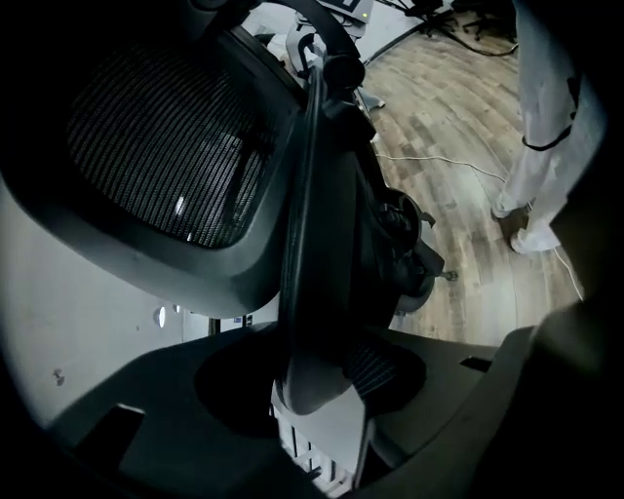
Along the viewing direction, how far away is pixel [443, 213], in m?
From where the picture was taken, pixel [443, 213] is about 0.750m away.
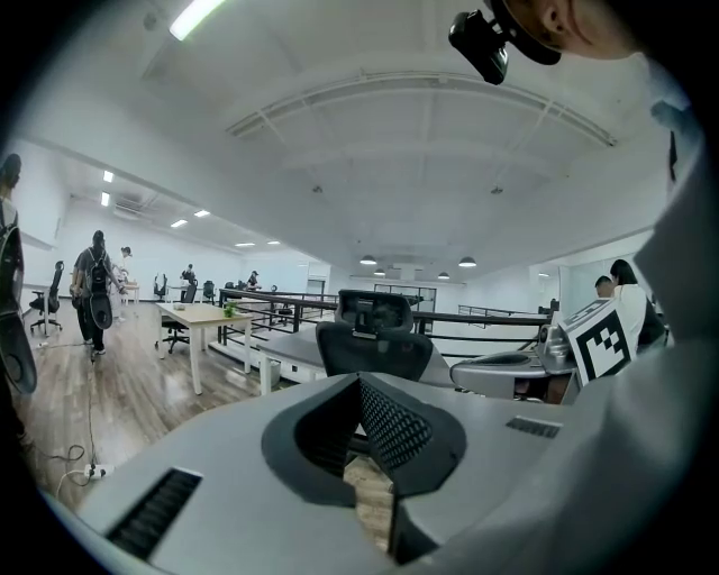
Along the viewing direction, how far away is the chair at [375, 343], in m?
From where the picture was taken, the chair at [375, 343] is about 0.680m away.
